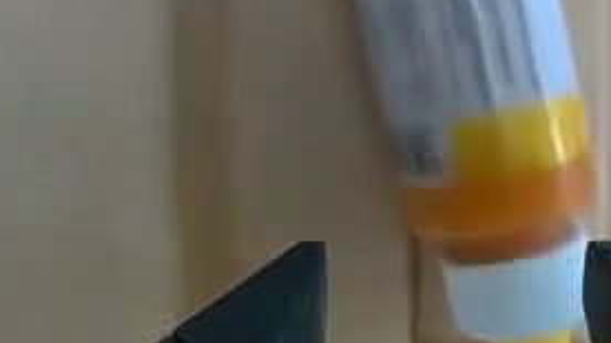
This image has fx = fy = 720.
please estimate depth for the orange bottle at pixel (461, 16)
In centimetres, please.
10 cm

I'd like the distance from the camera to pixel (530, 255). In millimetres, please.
110 mm

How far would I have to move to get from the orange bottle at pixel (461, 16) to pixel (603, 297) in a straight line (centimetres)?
4 cm

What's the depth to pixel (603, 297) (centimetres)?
9 cm

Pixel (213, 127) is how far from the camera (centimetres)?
12 cm

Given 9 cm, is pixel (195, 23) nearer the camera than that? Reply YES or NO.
NO

